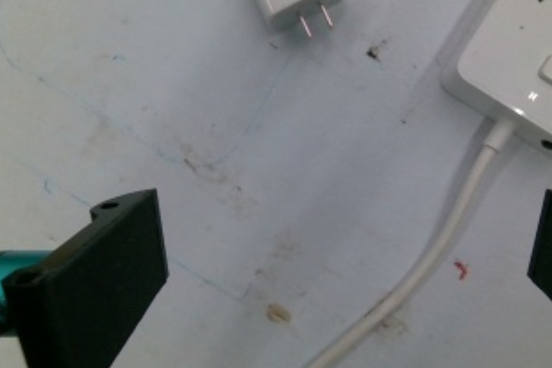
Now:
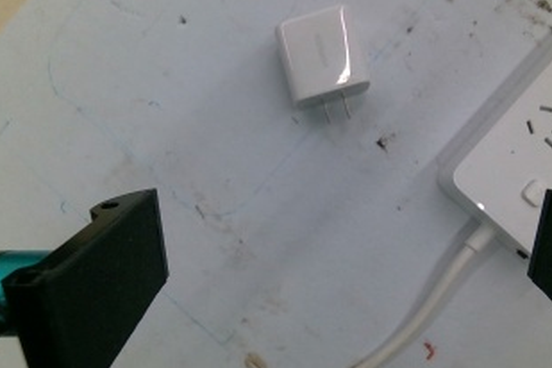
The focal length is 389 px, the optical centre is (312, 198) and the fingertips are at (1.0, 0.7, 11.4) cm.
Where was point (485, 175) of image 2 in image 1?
[494, 62]
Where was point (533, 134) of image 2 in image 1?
[542, 3]
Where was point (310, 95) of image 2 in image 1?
[282, 8]
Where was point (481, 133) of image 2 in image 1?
[482, 15]
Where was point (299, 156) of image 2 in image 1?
[284, 85]
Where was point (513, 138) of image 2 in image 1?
[520, 11]
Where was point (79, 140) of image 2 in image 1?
[48, 112]
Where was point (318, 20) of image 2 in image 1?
out of view
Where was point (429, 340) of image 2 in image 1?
[459, 258]
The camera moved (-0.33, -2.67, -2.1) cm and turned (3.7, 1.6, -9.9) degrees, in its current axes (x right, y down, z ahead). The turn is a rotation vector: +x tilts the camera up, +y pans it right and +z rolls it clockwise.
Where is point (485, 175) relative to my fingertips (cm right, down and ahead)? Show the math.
Match in image 1: (494, 62)
Lens distortion: small
With the camera's turn undone = (494, 62) rotated by (-3.7, -1.6, 9.9) degrees = (496, 122)
Shift in y = 122 - 175 = -53 px
Pixels from centre = 122 - 198 = -76 px
Depth = (focal length * move down - pixels from centre * move ahead) / shift = (389 * (-2.67) - (-76) * (-2.1)) / (-53) = (-1038.63 - 159.6) / (-53) = -1198.23 / (-53) = 22.6 cm
Right of the camera = (x - centre x) * depth / focal length = (485 - 312) * 22.6 / 389 = 10.1 cm
Down from the camera = (y - centre y) * depth / focal length = (175 - 198) * 22.6 / 389 = -1.3 cm
From the fingertips = (right, down, depth) - fingertips = (10.1, -1.3, 22.6) - (1.0, 0.7, 11.4) = (9.1, -2.0, 11.2) cm
Between the fingers? no
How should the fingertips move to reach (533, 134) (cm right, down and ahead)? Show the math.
Match in image 1: (542, 3)
Lens distortion: small
With the camera's turn undone = (542, 3) rotated by (-3.7, -1.6, 9.9) degrees = (548, 75)
Shift in y = 75 - 134 = -59 px
Pixels from centre = 75 - 198 = -123 px
Depth = (focal length * move down - pixels from centre * move ahead) / shift = (389 * (-2.67) - (-123) * (-2.1)) / (-59) = (-1038.63 - 258.3) / (-59) = -1296.93 / (-59) = 22.0 cm
Right of the camera = (x - centre x) * depth / focal length = (533 - 312) * 22.0 / 389 = 12.5 cm
Down from the camera = (y - centre y) * depth / focal length = (134 - 198) * 22.0 / 389 = -3.6 cm
From the fingertips = (right, down, depth) - fingertips = (12.5, -3.6, 22.0) - (1.0, 0.7, 11.4) = (11.5, -4.3, 10.6) cm
Between the fingers? no
